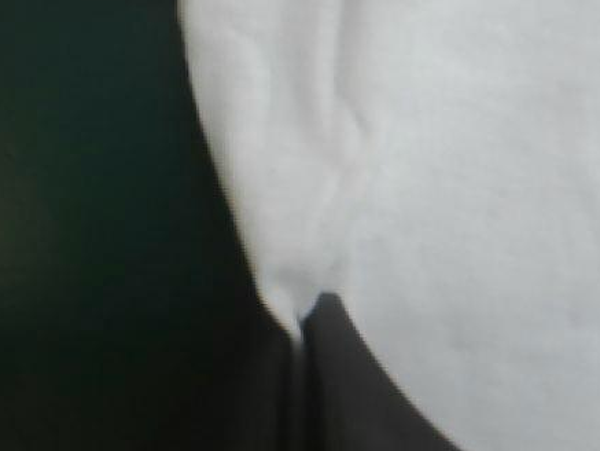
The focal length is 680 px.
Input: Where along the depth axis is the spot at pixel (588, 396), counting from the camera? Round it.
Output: That's 0.14 meters.
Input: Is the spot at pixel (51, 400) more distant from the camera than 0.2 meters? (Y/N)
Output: N
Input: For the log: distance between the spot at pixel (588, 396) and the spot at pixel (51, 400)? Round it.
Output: Somewhere around 0.10 meters.
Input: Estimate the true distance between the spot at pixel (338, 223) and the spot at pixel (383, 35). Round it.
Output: 0.03 meters
